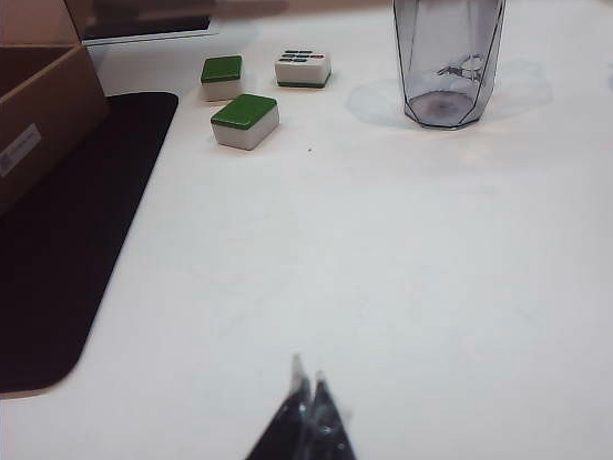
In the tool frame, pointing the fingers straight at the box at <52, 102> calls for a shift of 21 cm left and 5 cm down.
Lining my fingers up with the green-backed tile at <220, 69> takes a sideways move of 12 cm left.
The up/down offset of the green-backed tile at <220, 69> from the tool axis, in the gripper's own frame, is 6 cm down.
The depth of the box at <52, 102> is 35 cm.
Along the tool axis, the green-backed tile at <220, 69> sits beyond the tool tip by 37 cm.
